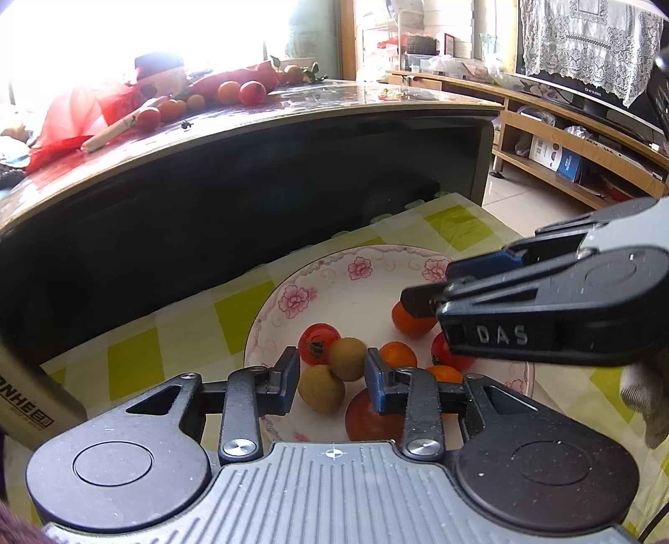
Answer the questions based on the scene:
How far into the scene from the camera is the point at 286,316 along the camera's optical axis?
216 millimetres

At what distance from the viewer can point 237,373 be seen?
0.332 feet

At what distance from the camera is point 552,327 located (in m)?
0.07

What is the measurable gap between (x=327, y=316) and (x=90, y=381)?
0.701 feet

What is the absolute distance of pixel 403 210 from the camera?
0.34 metres

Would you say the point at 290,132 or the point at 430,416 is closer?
the point at 430,416

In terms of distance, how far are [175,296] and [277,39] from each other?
263.2cm

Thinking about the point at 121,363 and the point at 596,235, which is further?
the point at 121,363

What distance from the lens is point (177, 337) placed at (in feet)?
0.76

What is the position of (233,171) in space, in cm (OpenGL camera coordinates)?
(-7.4, 8.2, -21.3)

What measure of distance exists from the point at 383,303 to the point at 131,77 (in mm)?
560

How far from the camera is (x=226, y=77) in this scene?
328mm

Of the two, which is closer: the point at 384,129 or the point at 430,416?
the point at 430,416

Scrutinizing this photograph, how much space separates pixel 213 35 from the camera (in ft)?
5.49

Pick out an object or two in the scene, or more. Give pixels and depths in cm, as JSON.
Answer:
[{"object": "brown longan", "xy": [347, 359], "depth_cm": 17.0}, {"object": "flowered plate", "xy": [317, 285], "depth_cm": 23.4}]

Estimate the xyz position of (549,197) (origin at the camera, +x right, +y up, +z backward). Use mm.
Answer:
(887, 350, -1026)

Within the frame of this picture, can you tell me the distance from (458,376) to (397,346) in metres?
0.04

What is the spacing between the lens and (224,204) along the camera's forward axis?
228mm
